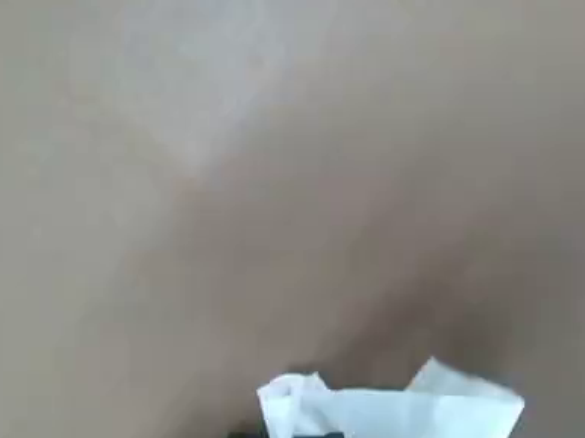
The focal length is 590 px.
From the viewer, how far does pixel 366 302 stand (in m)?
0.171

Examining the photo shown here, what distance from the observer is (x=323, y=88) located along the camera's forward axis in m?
0.165

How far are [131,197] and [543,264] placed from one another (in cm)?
12.1

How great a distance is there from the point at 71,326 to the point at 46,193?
0.040 metres

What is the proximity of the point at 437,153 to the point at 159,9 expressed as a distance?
0.085 metres

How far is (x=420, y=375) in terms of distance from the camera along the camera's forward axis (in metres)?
0.172

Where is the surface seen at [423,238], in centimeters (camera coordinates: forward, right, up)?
(16.9, 3.8, -0.6)

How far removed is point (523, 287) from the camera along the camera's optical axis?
16.9 centimetres

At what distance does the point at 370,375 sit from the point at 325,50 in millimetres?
94

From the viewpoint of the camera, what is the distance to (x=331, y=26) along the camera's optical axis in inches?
6.44

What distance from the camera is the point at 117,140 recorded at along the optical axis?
0.169 meters

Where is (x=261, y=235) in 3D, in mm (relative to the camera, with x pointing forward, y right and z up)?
(170, -9, -5)

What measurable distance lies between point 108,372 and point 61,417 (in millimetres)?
22

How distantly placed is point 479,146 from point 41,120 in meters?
0.122

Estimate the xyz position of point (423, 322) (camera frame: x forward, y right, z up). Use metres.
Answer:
(0.171, 0.039, -0.031)

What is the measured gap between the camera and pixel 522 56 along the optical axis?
16.2 centimetres

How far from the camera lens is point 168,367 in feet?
0.575

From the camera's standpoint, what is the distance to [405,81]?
16.4 centimetres
